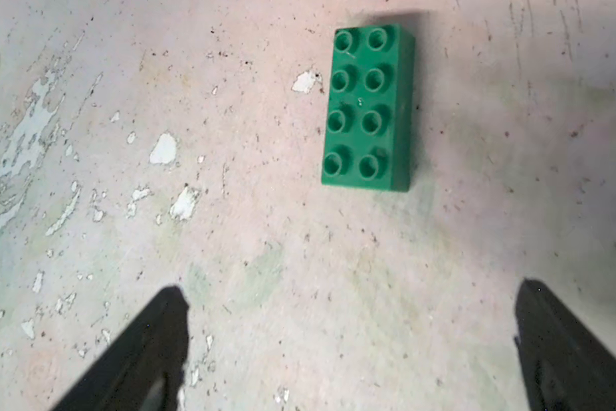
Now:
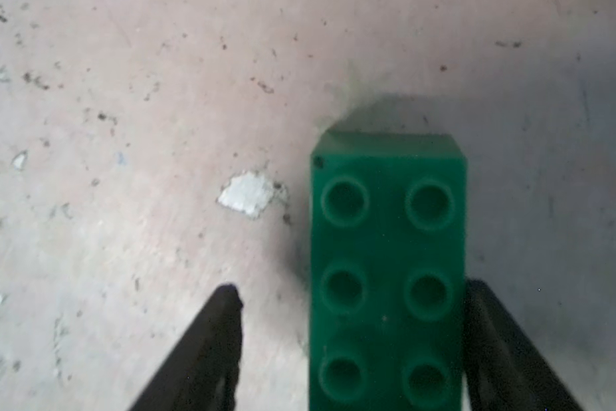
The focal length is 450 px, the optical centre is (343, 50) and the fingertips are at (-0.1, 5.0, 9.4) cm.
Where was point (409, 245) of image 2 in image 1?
[367, 58]
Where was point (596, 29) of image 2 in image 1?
out of view
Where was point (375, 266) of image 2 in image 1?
[352, 69]
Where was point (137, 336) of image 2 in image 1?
[257, 165]
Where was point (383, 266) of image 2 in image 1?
[355, 69]
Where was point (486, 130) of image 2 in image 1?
[410, 22]
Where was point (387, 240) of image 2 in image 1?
[357, 57]
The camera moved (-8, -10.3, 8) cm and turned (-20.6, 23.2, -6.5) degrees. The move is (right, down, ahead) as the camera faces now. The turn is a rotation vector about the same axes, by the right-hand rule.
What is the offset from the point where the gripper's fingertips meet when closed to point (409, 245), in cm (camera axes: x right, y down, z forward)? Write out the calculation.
Match in image 1: (367, 58)
Lens distortion: small
With the camera's turn undone = (367, 58) rotated by (20.6, -23.2, 6.5) degrees = (181, -126)
Disparity in y = -126 - 245 = -371 px
Pixels from centre = -126 - 50 = -176 px
Depth = (focal length * move down - pixels from centre * move ahead) / disparity = (450 * (-10.3) - (-176) * 8) / (-371) = (-4635 - (-1408)) / (-371) = -3227 / (-371) = 8.7 cm
Right of the camera ≈ 1.3 cm
Down from the camera ≈ 3.5 cm
From the fingertips = (right, down, depth) - fingertips = (1.3, 3.5, 8.7) - (-0.1, 5.0, 9.4) = (1.4, -1.5, -0.7) cm
Would closing now pinch that exact spot? maybe
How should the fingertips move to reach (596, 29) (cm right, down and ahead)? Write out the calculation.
Match in image 1: out of view, so can't triangulate
Estimated depth ≈ 10.5 cm
Right of the camera = (x - centre x) * depth / focal length = (596 - 343) * 10.5 / 450 = 5.9 cm
Down from the camera = (y - centre y) * depth / focal length = (29 - 50) * 10.5 / 450 = -0.5 cm
From the fingertips = (right, down, depth) - fingertips = (5.9, -0.5, 10.5) - (-0.1, 5.0, 9.4) = (6.0, -5.5, 1.1) cm
Would closing now pinch that exact spot? no
